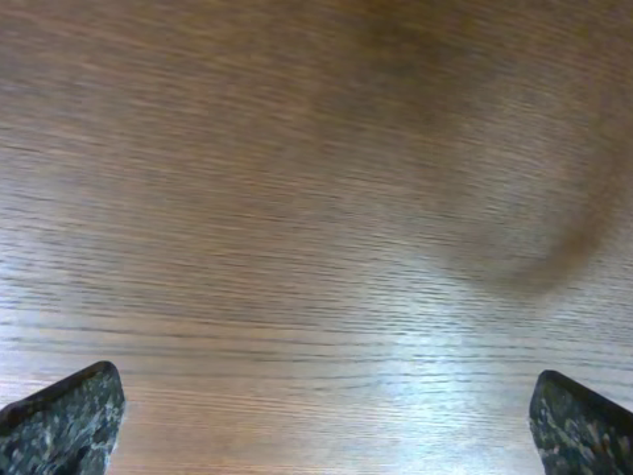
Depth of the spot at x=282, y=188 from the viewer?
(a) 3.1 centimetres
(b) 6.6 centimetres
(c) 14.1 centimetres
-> c
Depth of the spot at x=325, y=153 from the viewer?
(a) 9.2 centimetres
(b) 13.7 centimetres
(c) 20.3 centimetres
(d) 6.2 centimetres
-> b
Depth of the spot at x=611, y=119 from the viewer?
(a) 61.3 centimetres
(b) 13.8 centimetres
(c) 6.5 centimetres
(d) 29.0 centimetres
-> b
